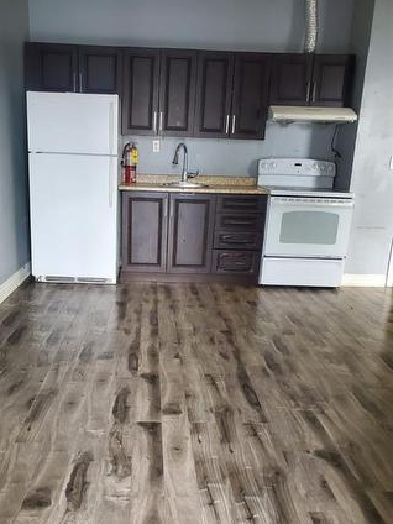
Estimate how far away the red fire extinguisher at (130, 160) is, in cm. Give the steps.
Endpoints: (131, 141), (127, 184)
True size ≈ 41.1 cm
Size in the image = √((131 - 127)² + (184 - 141)²) = 43 px
Focal length ≈ 470 px
Depth = focal length × true size / size in the image = 470 × 41.1 / 43 = 449.2 cm
